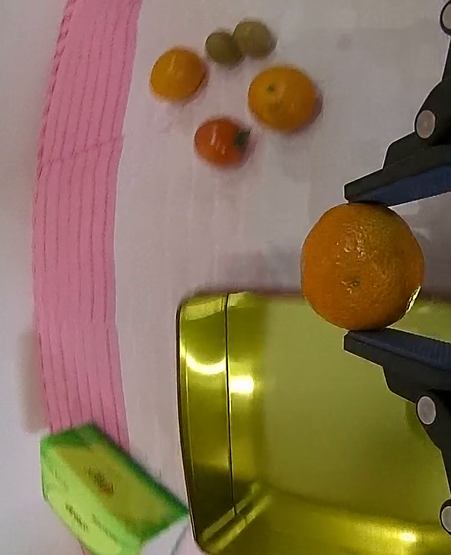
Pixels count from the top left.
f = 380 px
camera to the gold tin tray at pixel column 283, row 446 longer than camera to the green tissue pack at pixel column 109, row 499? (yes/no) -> no
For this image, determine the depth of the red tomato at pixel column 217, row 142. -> 20.4 cm
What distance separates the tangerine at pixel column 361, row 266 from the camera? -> 10.2 cm
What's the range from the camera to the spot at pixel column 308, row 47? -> 19.2 cm
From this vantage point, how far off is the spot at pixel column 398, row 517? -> 17.2 cm
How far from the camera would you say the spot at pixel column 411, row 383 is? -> 8.2 cm
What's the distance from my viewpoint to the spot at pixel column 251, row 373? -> 22.3 cm
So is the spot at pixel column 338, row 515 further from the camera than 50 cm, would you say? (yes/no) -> no
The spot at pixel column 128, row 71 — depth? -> 28.2 cm
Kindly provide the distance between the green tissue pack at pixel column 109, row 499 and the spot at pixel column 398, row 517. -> 21.1 cm
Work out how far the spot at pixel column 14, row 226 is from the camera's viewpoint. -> 35.5 cm
